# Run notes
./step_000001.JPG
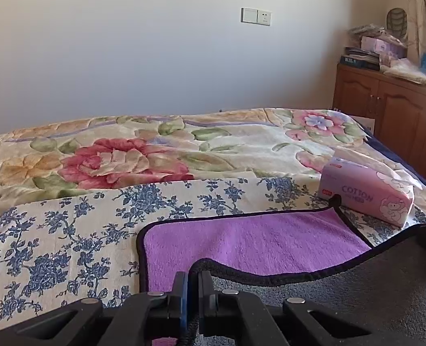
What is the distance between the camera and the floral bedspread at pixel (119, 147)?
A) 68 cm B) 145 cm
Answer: A
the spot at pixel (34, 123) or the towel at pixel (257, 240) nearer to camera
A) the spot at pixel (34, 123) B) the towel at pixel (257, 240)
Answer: B
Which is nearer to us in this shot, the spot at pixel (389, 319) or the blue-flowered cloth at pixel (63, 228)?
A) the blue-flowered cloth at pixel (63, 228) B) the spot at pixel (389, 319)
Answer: B
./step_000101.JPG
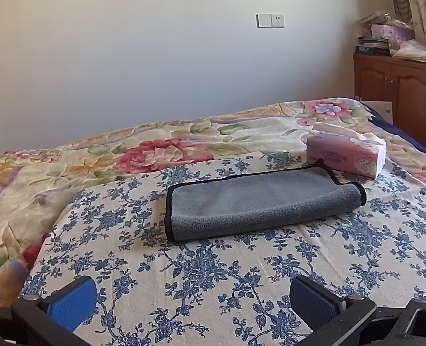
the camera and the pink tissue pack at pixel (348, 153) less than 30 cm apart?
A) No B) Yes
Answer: A
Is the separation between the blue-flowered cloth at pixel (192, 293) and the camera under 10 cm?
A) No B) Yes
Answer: A
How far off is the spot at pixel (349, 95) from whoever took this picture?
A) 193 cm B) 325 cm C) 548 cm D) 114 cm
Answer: A
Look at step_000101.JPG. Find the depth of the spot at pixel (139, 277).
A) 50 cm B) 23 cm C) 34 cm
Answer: C
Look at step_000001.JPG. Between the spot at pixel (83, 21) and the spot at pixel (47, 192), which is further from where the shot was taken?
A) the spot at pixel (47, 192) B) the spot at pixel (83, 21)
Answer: B
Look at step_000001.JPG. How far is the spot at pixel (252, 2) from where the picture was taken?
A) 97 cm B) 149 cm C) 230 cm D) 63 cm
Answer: B
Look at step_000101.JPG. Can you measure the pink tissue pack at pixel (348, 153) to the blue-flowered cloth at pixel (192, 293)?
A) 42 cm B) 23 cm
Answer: A
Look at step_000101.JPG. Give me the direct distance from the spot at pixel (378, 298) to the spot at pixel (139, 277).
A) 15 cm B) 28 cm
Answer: B
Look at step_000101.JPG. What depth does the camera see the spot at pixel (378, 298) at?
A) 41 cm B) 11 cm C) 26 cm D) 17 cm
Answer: C
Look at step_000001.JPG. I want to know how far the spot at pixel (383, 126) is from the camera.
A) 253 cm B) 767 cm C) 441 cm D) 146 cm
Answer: D
